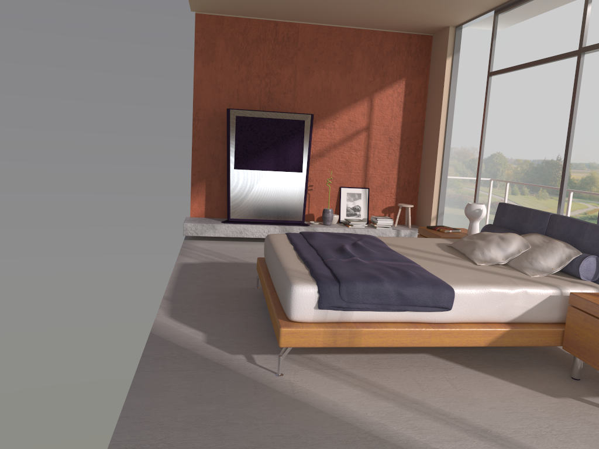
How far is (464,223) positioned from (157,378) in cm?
2264

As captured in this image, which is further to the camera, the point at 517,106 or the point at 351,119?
the point at 517,106

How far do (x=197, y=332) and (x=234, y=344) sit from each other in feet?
1.15

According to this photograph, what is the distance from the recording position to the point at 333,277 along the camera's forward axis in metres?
3.35

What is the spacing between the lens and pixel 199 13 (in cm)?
723

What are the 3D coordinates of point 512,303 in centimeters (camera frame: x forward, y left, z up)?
(342, -141, -52)

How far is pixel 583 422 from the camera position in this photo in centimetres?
283

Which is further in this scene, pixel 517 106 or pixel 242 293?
pixel 517 106

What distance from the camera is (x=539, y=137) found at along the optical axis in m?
22.1

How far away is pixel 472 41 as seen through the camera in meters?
23.1

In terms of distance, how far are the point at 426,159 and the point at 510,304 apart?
4.70m

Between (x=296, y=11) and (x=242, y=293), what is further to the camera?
(x=296, y=11)

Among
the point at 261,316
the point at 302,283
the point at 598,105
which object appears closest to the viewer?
the point at 302,283

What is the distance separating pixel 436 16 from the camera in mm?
6707

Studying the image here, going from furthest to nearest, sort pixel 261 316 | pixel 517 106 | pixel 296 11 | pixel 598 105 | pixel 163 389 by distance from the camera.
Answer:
pixel 517 106
pixel 598 105
pixel 296 11
pixel 261 316
pixel 163 389

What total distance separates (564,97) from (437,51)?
16.7 m

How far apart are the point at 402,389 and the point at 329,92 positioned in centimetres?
543

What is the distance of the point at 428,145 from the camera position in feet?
25.6

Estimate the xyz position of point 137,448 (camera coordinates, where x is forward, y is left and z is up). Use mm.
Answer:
(2365, 737, -1023)

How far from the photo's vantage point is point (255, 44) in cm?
740

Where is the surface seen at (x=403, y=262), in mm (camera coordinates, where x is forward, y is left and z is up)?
(3864, -773, -281)

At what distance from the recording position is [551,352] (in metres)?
3.84

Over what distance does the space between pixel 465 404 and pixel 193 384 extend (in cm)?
157
